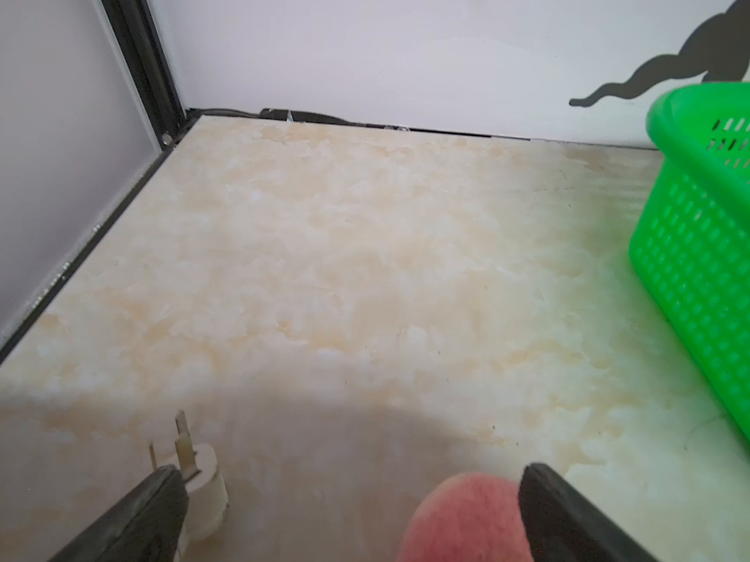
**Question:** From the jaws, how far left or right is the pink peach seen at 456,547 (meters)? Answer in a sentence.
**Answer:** In the left-right direction, the pink peach seen at 456,547 is displaced from the claw by 0.032 m right.

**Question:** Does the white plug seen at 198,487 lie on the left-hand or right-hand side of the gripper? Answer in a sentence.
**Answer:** To reach the white plug seen at 198,487, the hand has to go left.

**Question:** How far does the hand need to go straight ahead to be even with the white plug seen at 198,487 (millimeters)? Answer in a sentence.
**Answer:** The remaining forward travel before the fingers are even with the white plug seen at 198,487 is 29 mm.

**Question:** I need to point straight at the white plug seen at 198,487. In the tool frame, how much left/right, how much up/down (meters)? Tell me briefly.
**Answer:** The gripper should go 0.059 m left and 0.041 m down.

